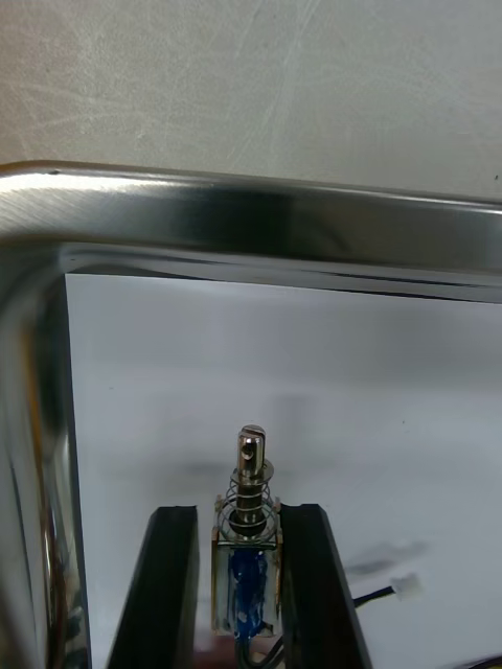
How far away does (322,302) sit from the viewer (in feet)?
0.335

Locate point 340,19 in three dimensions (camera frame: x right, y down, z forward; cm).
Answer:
(2.1, -6.3, 8.4)

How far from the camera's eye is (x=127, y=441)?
4.39 inches

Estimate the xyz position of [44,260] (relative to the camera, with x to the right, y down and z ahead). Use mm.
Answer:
(-40, -13, 84)

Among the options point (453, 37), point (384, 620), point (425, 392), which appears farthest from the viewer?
point (384, 620)

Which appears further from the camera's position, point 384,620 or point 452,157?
point 384,620

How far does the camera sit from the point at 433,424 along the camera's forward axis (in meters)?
0.115

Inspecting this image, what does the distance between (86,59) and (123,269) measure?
0.044 m

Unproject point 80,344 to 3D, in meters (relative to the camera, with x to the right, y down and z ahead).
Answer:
(-0.040, 0.005, 0.101)

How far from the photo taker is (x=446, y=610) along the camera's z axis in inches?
5.53

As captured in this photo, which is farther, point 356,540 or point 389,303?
point 356,540

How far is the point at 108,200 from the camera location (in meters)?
0.065

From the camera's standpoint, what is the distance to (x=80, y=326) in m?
0.100

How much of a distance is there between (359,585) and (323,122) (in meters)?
0.140

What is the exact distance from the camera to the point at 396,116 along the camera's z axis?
0.091 m

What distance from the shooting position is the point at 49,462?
108 millimetres

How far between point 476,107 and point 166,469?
0.389 ft

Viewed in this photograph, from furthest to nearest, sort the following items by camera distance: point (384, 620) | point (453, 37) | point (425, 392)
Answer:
point (384, 620), point (425, 392), point (453, 37)

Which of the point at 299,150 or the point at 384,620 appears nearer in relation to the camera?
the point at 299,150

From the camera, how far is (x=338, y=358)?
0.352 feet

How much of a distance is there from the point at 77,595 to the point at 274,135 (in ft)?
0.477

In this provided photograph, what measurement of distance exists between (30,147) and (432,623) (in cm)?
19.1
